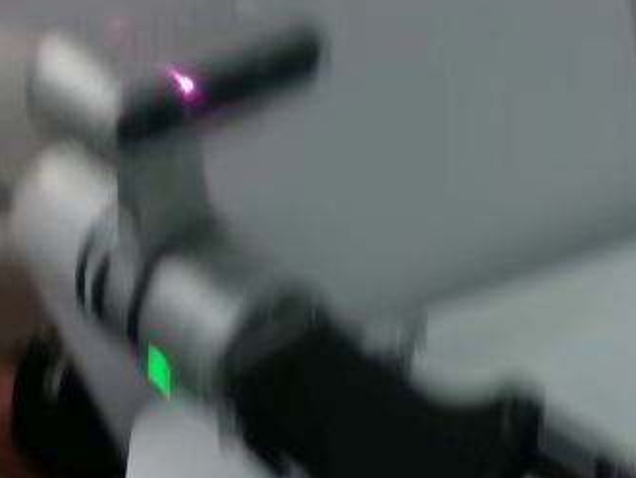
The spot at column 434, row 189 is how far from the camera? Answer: 75 centimeters
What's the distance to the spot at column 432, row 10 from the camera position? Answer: 69 centimeters
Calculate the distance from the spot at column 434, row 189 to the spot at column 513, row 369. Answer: 14 centimeters
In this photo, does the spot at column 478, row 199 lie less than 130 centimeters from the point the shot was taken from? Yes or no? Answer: Yes
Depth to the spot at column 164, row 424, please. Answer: 73 centimeters
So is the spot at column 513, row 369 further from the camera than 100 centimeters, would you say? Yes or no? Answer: No
